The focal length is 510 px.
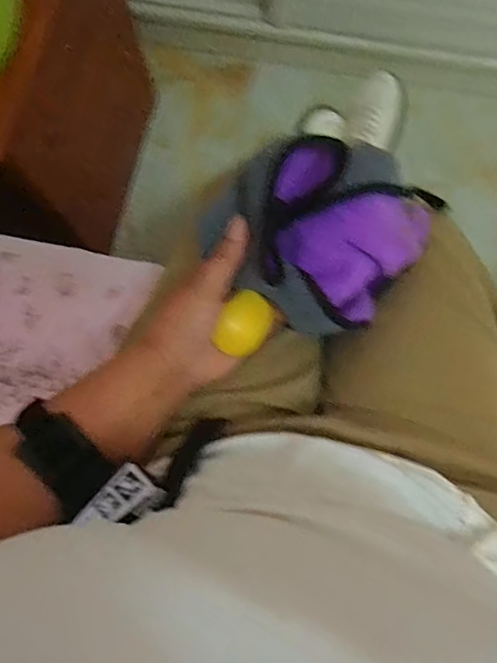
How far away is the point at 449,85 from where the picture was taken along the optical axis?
1167 millimetres

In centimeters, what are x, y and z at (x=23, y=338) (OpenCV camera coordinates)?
(-23.6, 0.7, 53.6)

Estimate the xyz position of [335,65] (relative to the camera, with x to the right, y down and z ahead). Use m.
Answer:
(0.197, -0.604, 1.159)

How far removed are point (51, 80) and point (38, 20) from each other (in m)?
0.081

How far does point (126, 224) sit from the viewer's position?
1057 mm

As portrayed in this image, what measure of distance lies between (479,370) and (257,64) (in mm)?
965

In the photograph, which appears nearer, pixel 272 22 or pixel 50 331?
pixel 50 331

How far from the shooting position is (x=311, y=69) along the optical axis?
3.800 ft

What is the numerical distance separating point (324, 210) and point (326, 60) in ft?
3.150

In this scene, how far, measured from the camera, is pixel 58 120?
2.491ft

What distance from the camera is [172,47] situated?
1.048m

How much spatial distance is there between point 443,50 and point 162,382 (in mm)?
1134

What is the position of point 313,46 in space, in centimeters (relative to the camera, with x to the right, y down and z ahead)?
(14.4, -63.2, 113.3)

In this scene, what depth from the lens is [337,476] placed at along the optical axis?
0.303 meters

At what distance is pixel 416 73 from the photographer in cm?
116.6

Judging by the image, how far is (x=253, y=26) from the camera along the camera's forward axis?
1.087 metres

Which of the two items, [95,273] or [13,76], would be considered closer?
[95,273]

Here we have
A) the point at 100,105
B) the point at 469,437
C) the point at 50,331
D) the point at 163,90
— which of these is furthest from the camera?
the point at 163,90

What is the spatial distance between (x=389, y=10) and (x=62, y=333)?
1020 millimetres

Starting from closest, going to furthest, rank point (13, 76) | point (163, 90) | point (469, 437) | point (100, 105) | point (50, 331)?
point (469, 437) < point (50, 331) < point (13, 76) < point (100, 105) < point (163, 90)

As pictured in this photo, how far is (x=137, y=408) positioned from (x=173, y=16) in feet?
3.131

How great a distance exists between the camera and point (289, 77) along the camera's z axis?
116.2cm
